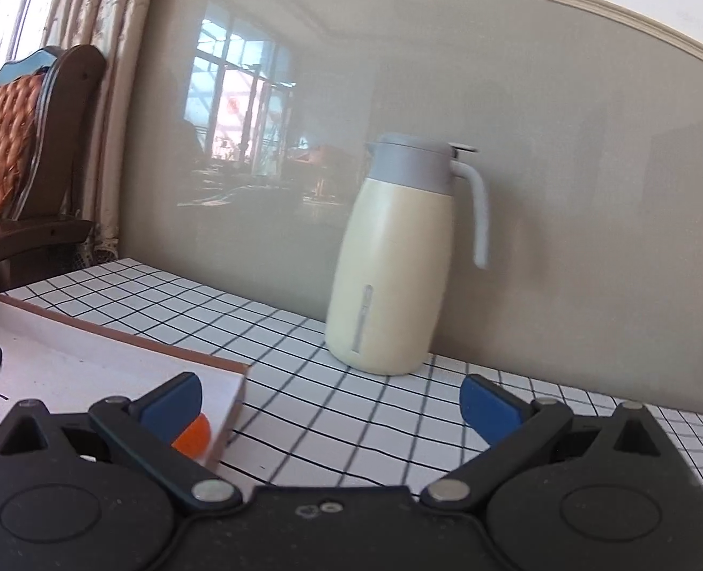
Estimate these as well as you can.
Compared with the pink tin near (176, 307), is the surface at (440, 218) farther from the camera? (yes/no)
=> Not visible.
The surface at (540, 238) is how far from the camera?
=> 51.6cm.
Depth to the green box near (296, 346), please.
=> Not in the image.
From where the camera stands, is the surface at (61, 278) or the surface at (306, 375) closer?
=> The surface at (306, 375).
